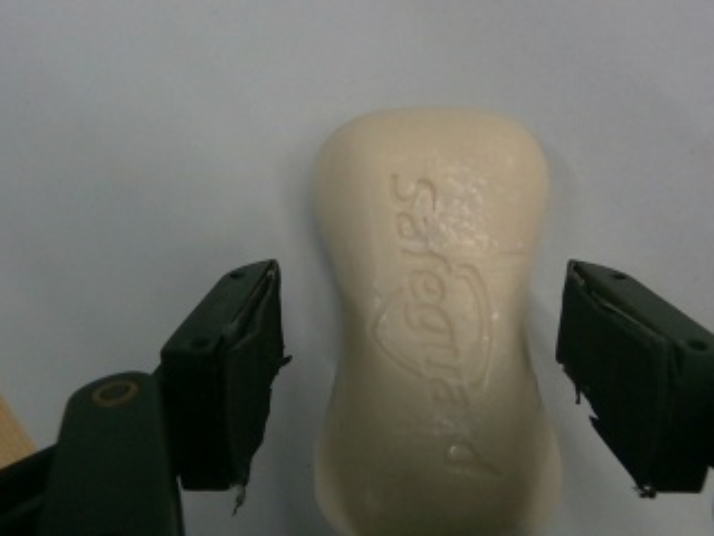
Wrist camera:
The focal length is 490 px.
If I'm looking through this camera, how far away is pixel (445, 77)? 12.8 centimetres
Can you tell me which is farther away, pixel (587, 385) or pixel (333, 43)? pixel (333, 43)
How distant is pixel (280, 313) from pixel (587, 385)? 5.9 centimetres
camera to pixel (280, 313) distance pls 9.6 centimetres
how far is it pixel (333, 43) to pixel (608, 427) 11.2 centimetres
